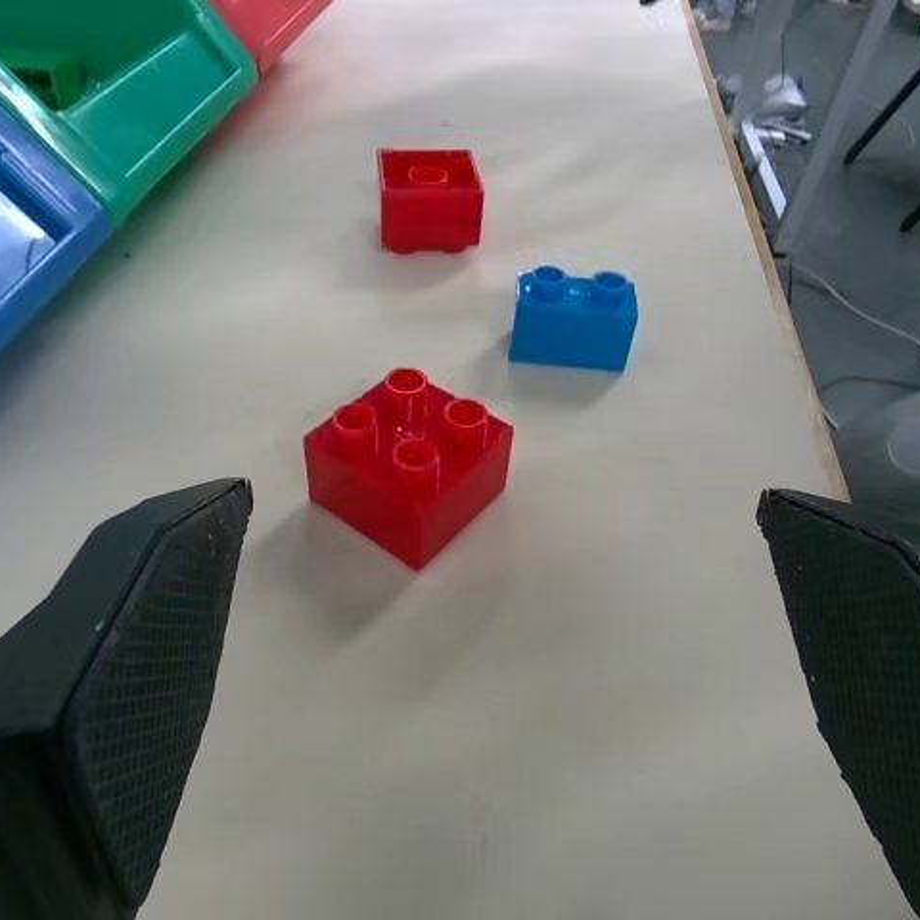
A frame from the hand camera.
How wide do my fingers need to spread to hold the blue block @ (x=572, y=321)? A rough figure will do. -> The estimated width of the blue block @ (x=572, y=321) is 0.03 m.
